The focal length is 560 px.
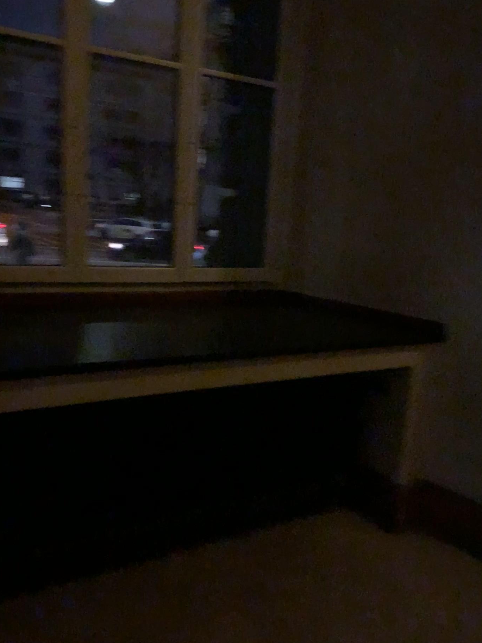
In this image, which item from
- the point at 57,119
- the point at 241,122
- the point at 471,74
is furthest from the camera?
the point at 241,122

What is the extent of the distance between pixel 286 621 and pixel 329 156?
2.09m

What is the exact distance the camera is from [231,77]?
10.1 feet

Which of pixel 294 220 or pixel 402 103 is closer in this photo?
pixel 402 103

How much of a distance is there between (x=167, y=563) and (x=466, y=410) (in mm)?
1388

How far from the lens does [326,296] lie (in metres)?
2.91

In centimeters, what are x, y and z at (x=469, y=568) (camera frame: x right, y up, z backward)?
(93, -101, -230)

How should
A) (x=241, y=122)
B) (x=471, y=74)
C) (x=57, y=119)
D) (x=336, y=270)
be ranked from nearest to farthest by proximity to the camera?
(x=471, y=74) → (x=57, y=119) → (x=336, y=270) → (x=241, y=122)

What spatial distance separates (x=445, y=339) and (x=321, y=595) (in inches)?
46.0

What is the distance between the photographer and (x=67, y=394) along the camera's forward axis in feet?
5.61

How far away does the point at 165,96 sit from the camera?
270cm

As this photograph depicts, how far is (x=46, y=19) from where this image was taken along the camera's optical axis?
2.36 meters

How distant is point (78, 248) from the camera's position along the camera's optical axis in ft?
8.59

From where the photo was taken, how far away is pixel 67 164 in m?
2.52

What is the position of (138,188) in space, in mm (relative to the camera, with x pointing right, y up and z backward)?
(-500, 652, -2744)

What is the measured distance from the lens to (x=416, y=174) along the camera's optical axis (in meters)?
2.47

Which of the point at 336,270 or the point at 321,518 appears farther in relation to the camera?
the point at 336,270

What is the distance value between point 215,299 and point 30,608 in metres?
1.66

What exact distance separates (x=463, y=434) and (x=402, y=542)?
54 centimetres

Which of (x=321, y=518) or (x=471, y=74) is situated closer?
(x=471, y=74)

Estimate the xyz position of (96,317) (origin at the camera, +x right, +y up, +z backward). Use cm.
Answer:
(-61, 2, -239)

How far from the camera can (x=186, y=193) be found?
9.23 ft

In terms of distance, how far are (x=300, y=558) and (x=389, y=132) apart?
1.90m
